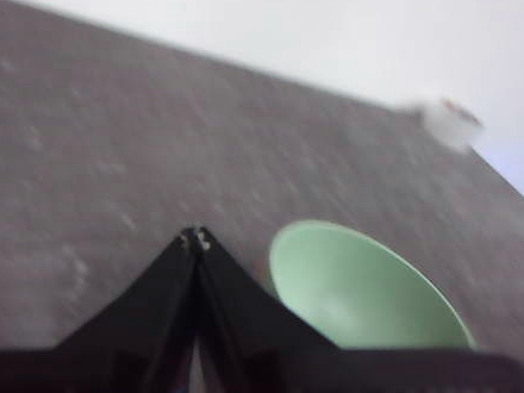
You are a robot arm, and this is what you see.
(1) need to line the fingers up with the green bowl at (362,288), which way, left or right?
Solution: Going by the photo, right.
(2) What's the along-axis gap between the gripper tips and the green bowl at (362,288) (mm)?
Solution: Something like 247 mm.
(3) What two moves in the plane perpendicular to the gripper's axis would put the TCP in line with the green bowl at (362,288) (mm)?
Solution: You'd move 133 mm right and 193 mm down.
